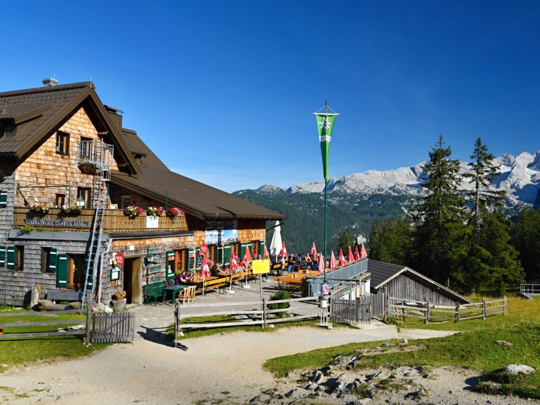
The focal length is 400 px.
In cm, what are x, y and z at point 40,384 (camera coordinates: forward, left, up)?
(1026, 585, -464)

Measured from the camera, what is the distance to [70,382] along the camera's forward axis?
10.4 metres

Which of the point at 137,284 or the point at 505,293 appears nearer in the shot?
the point at 137,284

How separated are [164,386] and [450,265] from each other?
40.4m

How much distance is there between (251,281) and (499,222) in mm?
33040

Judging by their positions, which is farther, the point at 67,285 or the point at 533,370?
the point at 67,285

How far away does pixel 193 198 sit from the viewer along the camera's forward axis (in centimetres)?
2564

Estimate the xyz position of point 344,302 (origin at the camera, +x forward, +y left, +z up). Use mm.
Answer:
(17456, -3250, -4363)

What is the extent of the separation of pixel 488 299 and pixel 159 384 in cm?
4188

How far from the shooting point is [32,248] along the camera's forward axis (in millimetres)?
19026

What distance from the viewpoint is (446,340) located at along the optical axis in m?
13.2

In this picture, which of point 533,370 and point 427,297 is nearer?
point 533,370

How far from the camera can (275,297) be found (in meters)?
17.7

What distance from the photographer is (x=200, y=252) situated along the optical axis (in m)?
24.3

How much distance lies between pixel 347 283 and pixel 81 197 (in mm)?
15832

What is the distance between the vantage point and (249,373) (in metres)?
11.2

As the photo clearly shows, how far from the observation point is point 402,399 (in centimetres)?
797

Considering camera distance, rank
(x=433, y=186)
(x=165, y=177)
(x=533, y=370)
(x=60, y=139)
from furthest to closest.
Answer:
(x=433, y=186), (x=165, y=177), (x=60, y=139), (x=533, y=370)

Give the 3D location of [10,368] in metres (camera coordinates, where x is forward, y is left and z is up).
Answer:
(11.39, 7.34, -4.70)

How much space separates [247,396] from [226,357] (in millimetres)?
3141

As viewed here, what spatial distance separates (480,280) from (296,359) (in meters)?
37.6

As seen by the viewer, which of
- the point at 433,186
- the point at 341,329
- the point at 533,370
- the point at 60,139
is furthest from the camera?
the point at 433,186

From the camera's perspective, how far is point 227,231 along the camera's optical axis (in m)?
26.9
